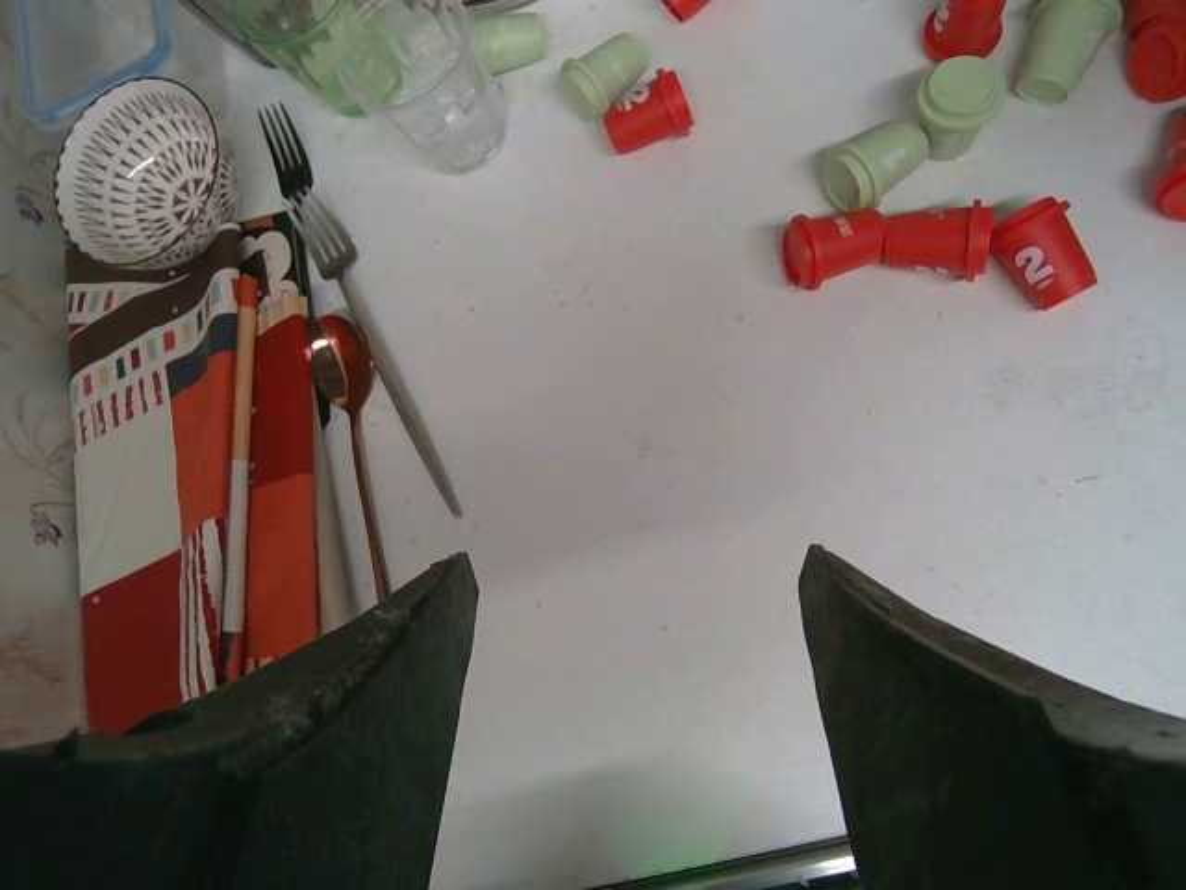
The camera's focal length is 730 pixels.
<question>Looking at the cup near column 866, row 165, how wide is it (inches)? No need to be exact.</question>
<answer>1in</answer>
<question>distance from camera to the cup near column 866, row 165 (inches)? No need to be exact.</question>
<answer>13in</answer>
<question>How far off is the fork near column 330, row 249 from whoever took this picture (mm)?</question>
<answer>438mm</answer>
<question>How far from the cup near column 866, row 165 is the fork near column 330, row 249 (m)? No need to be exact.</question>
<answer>0.30m</answer>
